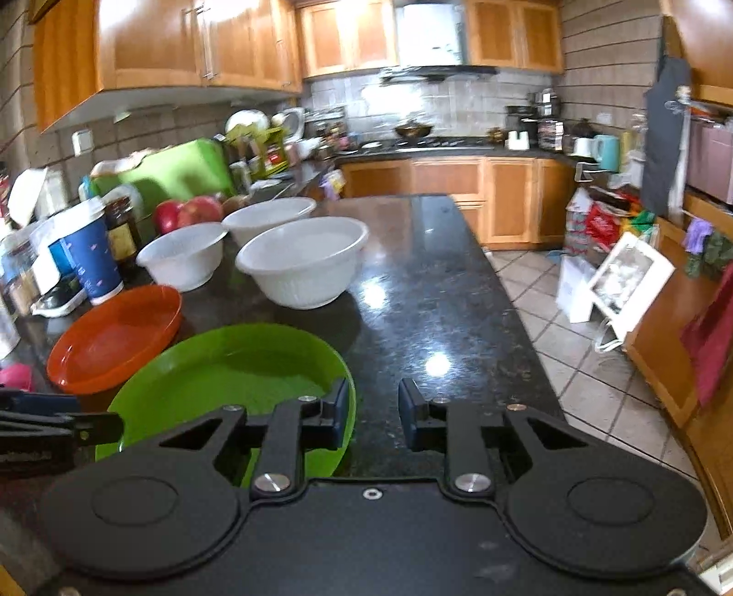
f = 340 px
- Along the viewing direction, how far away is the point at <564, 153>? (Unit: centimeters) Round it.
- The depth of the point at <564, 153> is 218 cm.
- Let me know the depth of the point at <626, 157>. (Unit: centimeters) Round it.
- The z-distance from the camera to the point at <626, 157> is 144 cm.
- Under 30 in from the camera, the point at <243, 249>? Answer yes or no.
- yes
